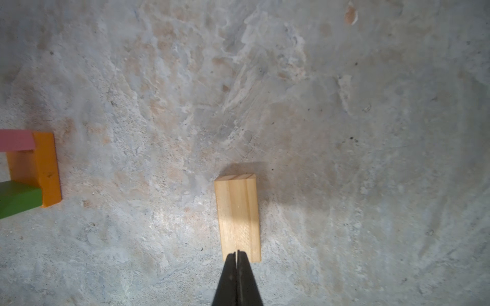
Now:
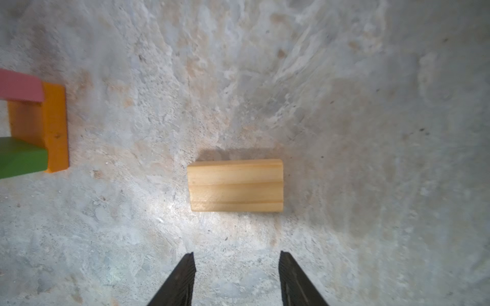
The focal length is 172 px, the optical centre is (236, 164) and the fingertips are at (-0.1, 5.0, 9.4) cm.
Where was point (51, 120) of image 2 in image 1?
[43, 163]
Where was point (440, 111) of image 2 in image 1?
[364, 121]
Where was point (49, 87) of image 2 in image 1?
[40, 136]
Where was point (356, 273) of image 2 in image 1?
[319, 269]
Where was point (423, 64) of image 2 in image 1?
[342, 85]
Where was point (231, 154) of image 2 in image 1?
[196, 175]
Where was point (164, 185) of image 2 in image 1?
[143, 207]
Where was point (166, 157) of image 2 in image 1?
[142, 183]
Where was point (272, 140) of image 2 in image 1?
[229, 160]
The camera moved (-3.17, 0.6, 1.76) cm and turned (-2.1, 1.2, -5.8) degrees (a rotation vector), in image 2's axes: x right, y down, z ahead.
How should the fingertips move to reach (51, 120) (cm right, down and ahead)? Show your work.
Same point in image 1: (43, 163)
Lens distortion: small, but non-square pixels can throw off triangulation
Estimated depth ≈ 11.9 cm
Right of the camera = (x - centre x) · depth / focal length = (51 - 236) · 11.9 / 172 = -12.8 cm
Down from the camera = (y - centre y) · depth / focal length = (120 - 164) · 11.9 / 172 = -3.0 cm
From the fingertips = (right, down, depth) - fingertips = (-12.8, -3.0, 11.9) - (-0.1, 5.0, 9.4) = (-12.7, -8.0, 2.5) cm
Would closing now pinch that exact spot? no
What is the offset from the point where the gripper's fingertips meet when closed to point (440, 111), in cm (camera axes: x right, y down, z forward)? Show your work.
Same point in image 1: (364, 121)
Lens distortion: small
Without the rotation = (364, 121) rotated by (2.1, -1.2, 5.8) degrees = (363, 128)
Disparity in x = 363 - 440 = -77 px
Pixels from centre = 363 - 236 = 127 px
Depth = (focal length · move right - pixels from centre · move ahead) / disparity = (172 · (-3.17) - 127 · 1.76) / (-77) = (-545.24 - 223.52) / (-77) = -768.76 / (-77) = 10.0 cm
Right of the camera ≈ 11.9 cm
Down from the camera ≈ -2.9 cm
From the fingertips = (right, down, depth) - fingertips = (11.9, -2.9, 10.0) - (-0.1, 5.0, 9.4) = (12.0, -7.9, 0.6) cm
Would closing now pinch that exact spot? no
